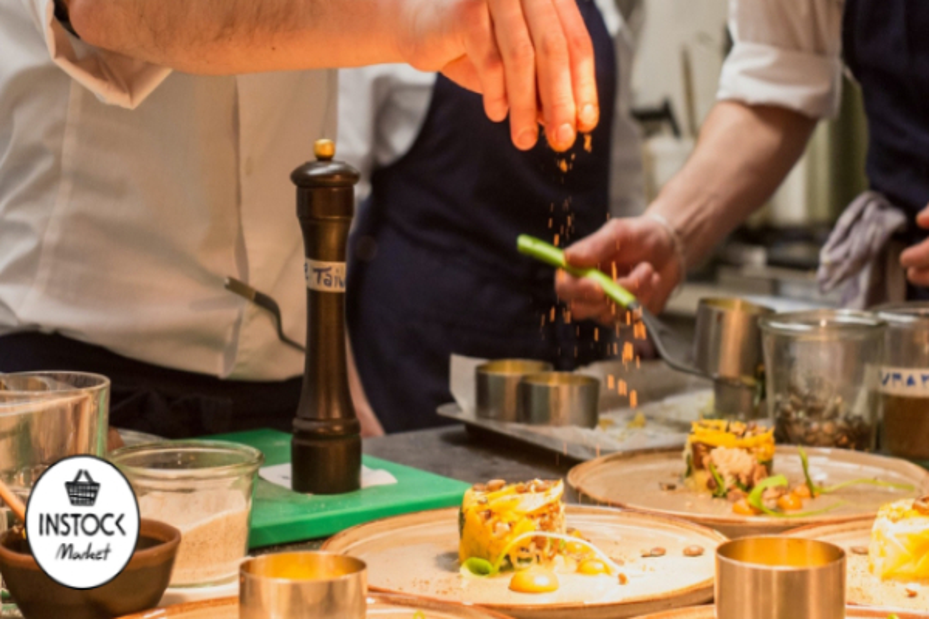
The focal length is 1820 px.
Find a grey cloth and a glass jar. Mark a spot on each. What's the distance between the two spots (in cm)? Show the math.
Grey cloth: pixel (864, 254), depth ~ 211.5 cm
Glass jar: pixel (197, 502), depth ~ 132.5 cm
Difference in the image plane ~ 69.0 cm
Depth difference = 211.5 - 132.5 = 79.0 cm
Total distance = sqrt(difference in the image plane**2 + depth difference**2) = sqrt(69.0**2 + 79.0**2) = 104.9 cm
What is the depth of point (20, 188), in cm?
161.7
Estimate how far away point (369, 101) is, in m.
2.516
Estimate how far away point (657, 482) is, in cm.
166.2
